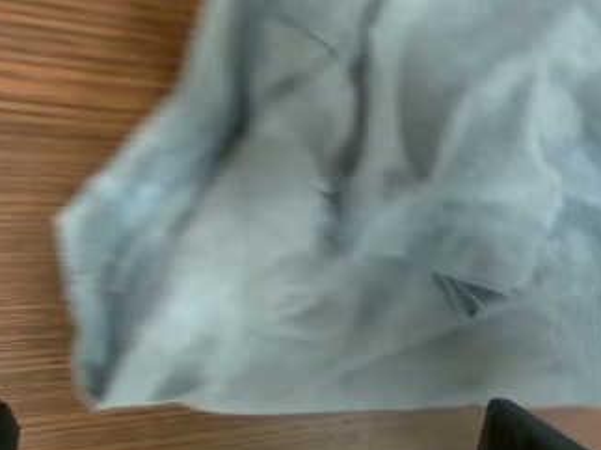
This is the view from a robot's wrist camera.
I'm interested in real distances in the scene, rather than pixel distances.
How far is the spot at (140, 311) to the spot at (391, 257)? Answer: 8.0cm
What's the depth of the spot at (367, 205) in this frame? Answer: 18.2cm
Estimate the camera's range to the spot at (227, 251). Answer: 16.4cm
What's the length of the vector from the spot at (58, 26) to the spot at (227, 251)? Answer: 7.2cm
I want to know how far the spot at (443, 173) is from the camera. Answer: 18.3cm
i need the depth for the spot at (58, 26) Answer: 14.3cm
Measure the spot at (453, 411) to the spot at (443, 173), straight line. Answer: 10.8cm
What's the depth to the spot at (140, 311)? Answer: 15.4cm
